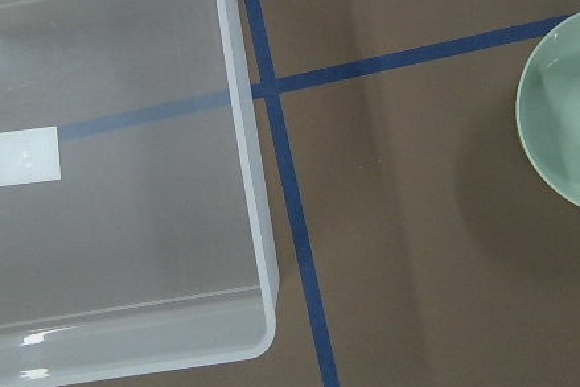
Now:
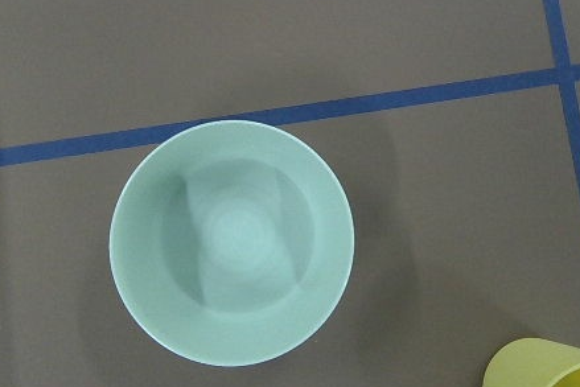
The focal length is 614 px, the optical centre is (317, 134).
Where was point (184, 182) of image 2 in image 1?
[540, 74]
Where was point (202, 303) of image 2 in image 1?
[568, 179]
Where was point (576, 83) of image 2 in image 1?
out of view
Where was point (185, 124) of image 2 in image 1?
[535, 24]
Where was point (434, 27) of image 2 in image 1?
out of view
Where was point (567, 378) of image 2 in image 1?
out of view
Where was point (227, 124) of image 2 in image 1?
out of view
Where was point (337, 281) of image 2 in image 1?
out of view
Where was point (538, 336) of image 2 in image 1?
out of view
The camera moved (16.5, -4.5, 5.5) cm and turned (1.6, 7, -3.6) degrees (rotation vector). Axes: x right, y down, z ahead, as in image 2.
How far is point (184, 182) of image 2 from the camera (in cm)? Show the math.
Match in image 1: (540, 74)
Lens distortion: small
With the camera's turn undone = (540, 74) rotated by (-1.6, -7, 3.6) degrees = (461, 104)
Shift in x = 461 - 184 = 277 px
Pixels from centre = 461 - 317 = 144 px
Depth = (focal length × move right - pixels from centre × move ahead) / shift = (614 × 16.5 - 144 × 5.5) / 277 = (10131 - 792) / 277 = 9339 / 277 = 33.7 cm
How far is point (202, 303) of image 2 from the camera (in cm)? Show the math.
Match in image 1: (568, 179)
Lens distortion: small
With the camera's turn undone = (568, 179) rotated by (-1.6, -7, 3.6) degrees = (481, 207)
Shift in x = 481 - 202 = 279 px
Pixels from centre = 481 - 317 = 164 px
Depth = (focal length × move right - pixels from centre × move ahead) / shift = (614 × 16.5 - 164 × 5.5) / 279 = (10131 - 902) / 279 = 9229 / 279 = 33.1 cm
